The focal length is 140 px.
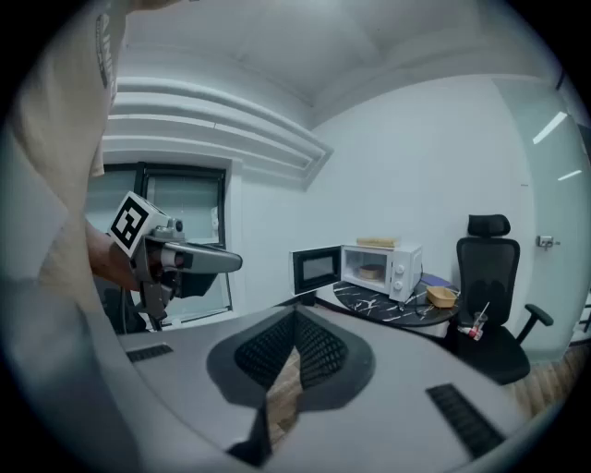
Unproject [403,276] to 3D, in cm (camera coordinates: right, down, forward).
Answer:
(47.2, 18.0, 51.8)

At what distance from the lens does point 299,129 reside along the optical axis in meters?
1.17

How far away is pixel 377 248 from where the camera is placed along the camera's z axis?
0.65 metres

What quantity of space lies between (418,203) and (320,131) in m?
1.49

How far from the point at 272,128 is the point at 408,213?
1.48 meters

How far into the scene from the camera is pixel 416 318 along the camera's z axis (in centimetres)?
41.0

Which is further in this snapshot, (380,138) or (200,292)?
(380,138)

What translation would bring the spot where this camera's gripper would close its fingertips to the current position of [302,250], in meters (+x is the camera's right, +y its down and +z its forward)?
(0.035, 0.023, 0.606)

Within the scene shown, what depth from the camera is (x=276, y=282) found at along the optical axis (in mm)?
1622

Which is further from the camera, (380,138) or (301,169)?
(301,169)

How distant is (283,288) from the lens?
170.0cm

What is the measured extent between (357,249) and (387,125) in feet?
4.23

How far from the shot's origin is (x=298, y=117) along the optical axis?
1575 mm

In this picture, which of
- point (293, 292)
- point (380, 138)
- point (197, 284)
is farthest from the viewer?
point (380, 138)

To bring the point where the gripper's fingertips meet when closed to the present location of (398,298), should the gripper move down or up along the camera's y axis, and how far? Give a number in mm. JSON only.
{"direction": "down", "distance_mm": 239}

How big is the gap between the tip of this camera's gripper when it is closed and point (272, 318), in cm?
2.1

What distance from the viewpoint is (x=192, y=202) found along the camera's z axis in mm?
1213

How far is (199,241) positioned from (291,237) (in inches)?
41.39

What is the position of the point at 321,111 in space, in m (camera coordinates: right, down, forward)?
(0.352, -1.772, 1.564)

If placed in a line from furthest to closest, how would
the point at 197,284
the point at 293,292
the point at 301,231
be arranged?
the point at 301,231
the point at 293,292
the point at 197,284

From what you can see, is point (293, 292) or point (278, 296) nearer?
point (293, 292)

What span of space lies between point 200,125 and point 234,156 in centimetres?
43.5

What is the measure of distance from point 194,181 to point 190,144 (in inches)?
15.23

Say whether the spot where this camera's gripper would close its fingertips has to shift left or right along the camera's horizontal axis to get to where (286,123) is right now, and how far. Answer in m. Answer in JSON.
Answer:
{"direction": "left", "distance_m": 0.087}

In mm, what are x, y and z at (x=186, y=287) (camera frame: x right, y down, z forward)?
(-172, 81, 177)

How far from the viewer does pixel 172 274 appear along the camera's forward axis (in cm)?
16.0

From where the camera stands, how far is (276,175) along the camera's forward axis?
160.5 centimetres
